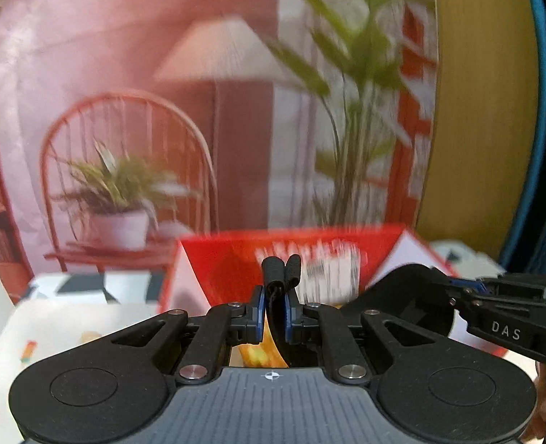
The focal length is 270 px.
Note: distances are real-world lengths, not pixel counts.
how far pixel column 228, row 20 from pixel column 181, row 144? About 0.260m
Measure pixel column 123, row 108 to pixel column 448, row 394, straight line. About 0.569m
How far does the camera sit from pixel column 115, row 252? About 0.555m
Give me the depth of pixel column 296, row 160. About 0.548m
